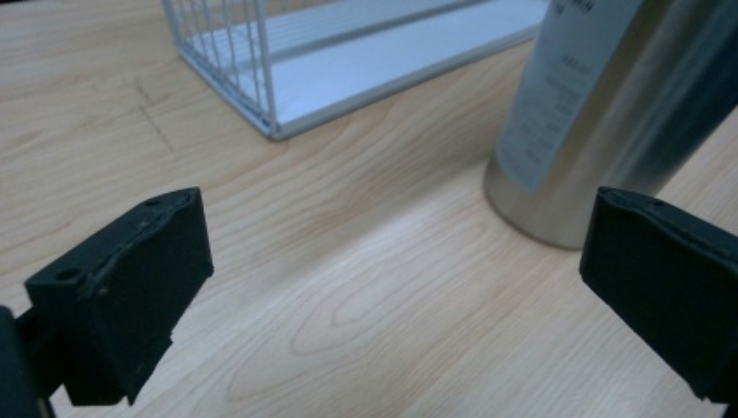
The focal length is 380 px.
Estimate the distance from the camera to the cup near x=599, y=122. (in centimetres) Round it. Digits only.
16
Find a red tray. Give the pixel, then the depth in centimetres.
not in view
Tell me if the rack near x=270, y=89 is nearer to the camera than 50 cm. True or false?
true
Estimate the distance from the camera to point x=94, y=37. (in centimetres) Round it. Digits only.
34
